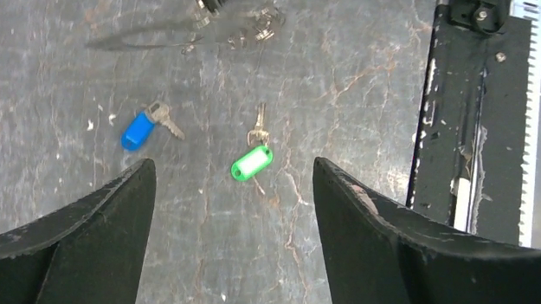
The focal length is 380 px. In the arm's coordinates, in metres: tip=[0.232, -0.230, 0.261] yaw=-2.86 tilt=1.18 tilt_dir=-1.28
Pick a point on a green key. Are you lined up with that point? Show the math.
Green key: at (250, 164)
Going straight down, the gripper lands at: (238, 208)
Offset right in the image ~ 0.013 m
Offset up in the image ~ 0.045 m
Image right, in the arm's axes = (cos(yaw), sin(yaw)) = (cos(-2.86), sin(-2.86)) = (-0.961, -0.278)
Image up, in the arm's axes = (-sin(yaw), cos(yaw)) = (0.278, -0.961)
Move = offset right * image right + offset up * image up = 0.013 * (-0.961, -0.278) + 0.045 * (0.278, -0.961) = (0.000, -0.047) m
Goal = tip + move = (0.232, -0.230) + (0.000, -0.047) = (0.232, -0.277) m
Distance to move = sqrt(0.000**2 + (-0.047)**2) = 0.047 m
Lined up (within 0.02 m)? 0.047 >= 0.02, so no
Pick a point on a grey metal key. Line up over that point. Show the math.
Grey metal key: at (257, 135)
Going straight down, the gripper lands at: (238, 208)
Offset right in the image ~ 0.022 m
Offset up in the image ~ 0.078 m
Image right, in the arm's axes = (cos(yaw), sin(yaw)) = (cos(-2.86), sin(-2.86)) = (-0.961, -0.278)
Image up, in the arm's axes = (-sin(yaw), cos(yaw)) = (0.278, -0.961)
Move = offset right * image right + offset up * image up = 0.022 * (-0.961, -0.278) + 0.078 * (0.278, -0.961) = (0.001, -0.081) m
Goal = tip + move = (0.232, -0.230) + (0.001, -0.081) = (0.233, -0.311) m
Distance to move = sqrt(0.001**2 + (-0.081)**2) = 0.081 m
Lined up before moving (within 0.02 m)? 0.081 >= 0.02, so no
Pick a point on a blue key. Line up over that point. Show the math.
Blue key: at (135, 135)
Going straight down, the gripper lands at: (238, 208)
Offset right in the image ~ -0.108 m
Offset up in the image ~ 0.075 m
Image right, in the arm's axes = (cos(yaw), sin(yaw)) = (cos(-2.86), sin(-2.86)) = (-0.961, -0.278)
Image up, in the arm's axes = (-sin(yaw), cos(yaw)) = (0.278, -0.961)
Move = offset right * image right + offset up * image up = -0.108 * (-0.961, -0.278) + 0.075 * (0.278, -0.961) = (0.125, -0.042) m
Goal = tip + move = (0.232, -0.230) + (0.125, -0.042) = (0.357, -0.272) m
Distance to move = sqrt(0.125**2 + (-0.042)**2) = 0.132 m
Lined up before moving (within 0.02 m)? 0.132 >= 0.02, so no
